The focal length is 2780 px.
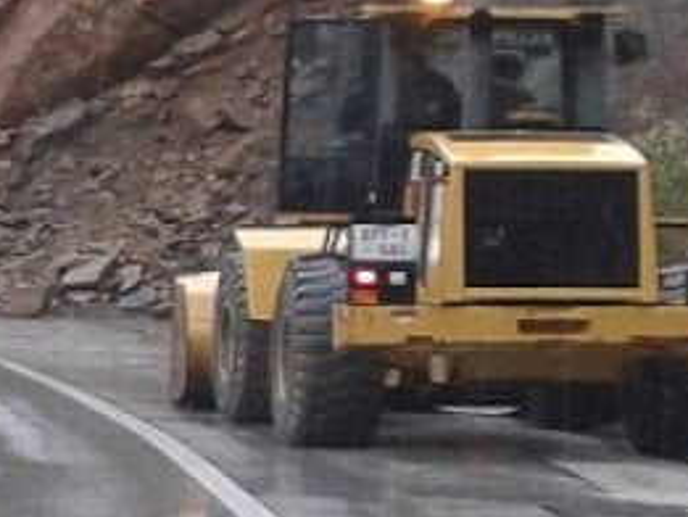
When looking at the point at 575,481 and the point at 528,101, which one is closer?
the point at 575,481

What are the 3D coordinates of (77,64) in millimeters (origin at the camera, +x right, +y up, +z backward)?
(-3916, 2850, -40811)

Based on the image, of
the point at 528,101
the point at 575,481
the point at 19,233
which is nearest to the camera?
the point at 575,481

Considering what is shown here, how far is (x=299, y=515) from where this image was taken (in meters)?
14.2

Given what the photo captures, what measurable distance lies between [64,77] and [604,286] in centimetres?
2431

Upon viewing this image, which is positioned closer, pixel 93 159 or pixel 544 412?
pixel 544 412

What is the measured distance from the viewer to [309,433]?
1795cm

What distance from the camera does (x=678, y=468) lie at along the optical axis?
17354 mm

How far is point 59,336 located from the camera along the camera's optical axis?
3199cm

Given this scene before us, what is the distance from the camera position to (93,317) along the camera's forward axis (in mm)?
35651

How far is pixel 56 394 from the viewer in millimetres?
22573

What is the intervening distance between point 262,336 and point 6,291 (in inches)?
702

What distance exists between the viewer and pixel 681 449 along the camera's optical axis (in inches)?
709

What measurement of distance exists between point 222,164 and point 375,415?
20.9 metres

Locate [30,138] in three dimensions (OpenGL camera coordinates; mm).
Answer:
(-4548, 1737, -40223)

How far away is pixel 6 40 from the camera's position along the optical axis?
41.7 meters

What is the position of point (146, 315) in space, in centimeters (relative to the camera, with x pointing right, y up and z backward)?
(-255, -73, -3587)

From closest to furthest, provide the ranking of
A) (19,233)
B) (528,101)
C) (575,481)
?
(575,481)
(528,101)
(19,233)

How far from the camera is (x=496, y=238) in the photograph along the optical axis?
1737 cm

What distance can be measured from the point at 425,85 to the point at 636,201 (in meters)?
2.64

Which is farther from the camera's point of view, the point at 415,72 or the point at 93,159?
the point at 93,159

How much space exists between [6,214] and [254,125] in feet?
12.3

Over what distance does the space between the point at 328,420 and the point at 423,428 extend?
94.4 inches
